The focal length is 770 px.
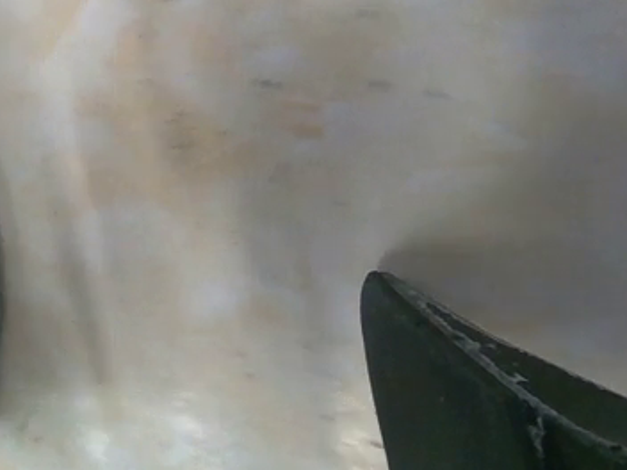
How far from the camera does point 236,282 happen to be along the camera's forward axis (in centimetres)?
17.7

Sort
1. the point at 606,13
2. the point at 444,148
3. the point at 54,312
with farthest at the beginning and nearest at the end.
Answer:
1. the point at 54,312
2. the point at 444,148
3. the point at 606,13

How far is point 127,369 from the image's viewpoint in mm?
214

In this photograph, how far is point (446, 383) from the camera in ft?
0.363

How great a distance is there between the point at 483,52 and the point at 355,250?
0.047 metres

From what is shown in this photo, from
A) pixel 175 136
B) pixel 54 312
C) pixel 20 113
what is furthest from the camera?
pixel 54 312

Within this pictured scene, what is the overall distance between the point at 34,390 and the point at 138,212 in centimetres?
9.9

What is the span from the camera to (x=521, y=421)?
0.089m

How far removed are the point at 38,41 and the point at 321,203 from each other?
0.083m

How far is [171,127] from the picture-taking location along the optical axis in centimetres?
16.7

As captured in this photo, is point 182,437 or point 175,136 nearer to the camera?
point 175,136

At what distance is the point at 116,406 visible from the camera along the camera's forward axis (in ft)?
0.736

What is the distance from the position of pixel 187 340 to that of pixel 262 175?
0.057 metres

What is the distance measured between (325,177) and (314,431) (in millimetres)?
65

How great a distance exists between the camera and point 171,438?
8.50 inches

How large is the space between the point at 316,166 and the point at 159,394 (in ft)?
0.302

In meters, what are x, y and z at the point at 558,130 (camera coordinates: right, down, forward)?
(0.037, -0.016, 0.125)

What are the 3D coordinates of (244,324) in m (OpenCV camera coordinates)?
(-0.017, 0.021, 0.181)

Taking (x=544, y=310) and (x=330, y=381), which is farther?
(x=330, y=381)

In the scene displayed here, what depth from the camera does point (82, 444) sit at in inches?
9.60

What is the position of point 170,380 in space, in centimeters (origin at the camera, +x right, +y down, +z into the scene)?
(-3.9, 3.9, 20.5)

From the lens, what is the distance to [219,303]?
182 mm

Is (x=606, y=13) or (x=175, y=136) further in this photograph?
(x=175, y=136)
